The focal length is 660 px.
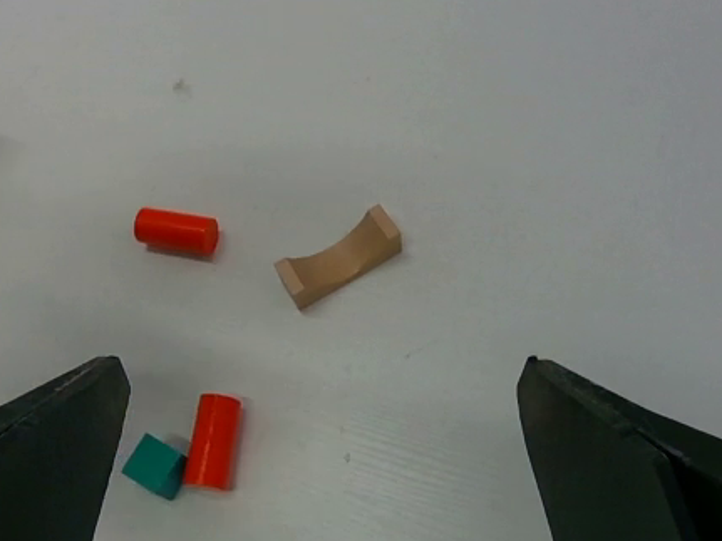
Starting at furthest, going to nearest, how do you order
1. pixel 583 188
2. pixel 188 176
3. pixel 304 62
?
pixel 304 62
pixel 188 176
pixel 583 188

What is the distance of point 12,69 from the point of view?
1.702ft

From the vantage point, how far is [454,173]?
437mm

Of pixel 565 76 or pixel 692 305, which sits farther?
pixel 565 76

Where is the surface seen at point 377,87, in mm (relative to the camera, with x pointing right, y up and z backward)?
(11, 130, -476)

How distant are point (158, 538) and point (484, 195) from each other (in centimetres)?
28.2

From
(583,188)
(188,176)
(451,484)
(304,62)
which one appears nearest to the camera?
(451,484)

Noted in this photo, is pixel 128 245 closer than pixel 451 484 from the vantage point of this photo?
No

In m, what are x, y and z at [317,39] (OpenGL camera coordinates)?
(-0.034, 0.176, -0.502)

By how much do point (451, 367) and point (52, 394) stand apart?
289 millimetres

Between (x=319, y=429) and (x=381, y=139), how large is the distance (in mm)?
201

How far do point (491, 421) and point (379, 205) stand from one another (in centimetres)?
14.2

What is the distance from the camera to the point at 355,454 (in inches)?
14.25

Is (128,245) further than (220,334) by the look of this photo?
Yes

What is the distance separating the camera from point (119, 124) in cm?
48.2

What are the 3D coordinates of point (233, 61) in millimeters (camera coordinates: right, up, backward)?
(-97, 160, -500)

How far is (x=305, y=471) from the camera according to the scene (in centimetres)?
36.0

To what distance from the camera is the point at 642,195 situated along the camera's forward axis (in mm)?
419

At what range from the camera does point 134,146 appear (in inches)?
18.56

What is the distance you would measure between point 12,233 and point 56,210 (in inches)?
1.35

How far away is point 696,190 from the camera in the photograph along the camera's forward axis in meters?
0.417

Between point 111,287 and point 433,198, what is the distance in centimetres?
21.7

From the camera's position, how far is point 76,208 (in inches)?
17.77
